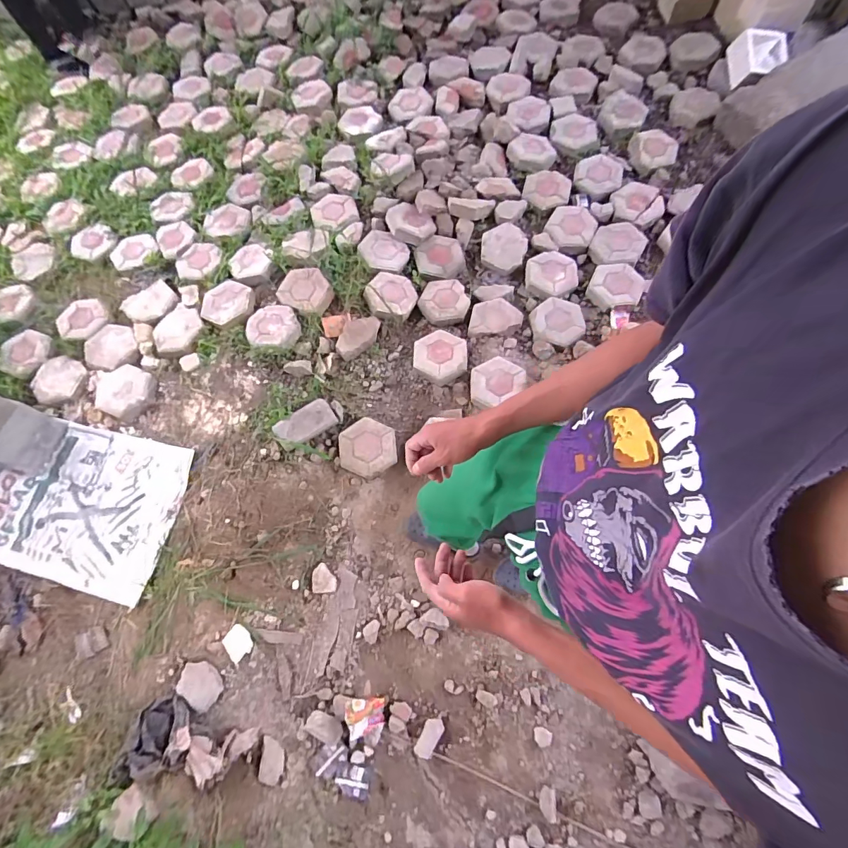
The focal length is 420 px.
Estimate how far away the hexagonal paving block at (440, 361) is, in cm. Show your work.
Edge pixels: (440, 329), (440, 386)
Actual size ~ 21.3 cm
Size in the image = 386 - 329 = 57 px
Distance = focal length * actual size / size in the image = 420 * 21.3 / 57 = 156.9 cm
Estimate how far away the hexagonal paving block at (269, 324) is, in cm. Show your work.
Edge pixels: (245, 326), (301, 326)
Actual size ~ 21.6 cm
Size in the image = 301 - 245 = 56 px
Distance = focal length * actual size / size in the image = 420 * 21.6 / 56 = 162.0 cm
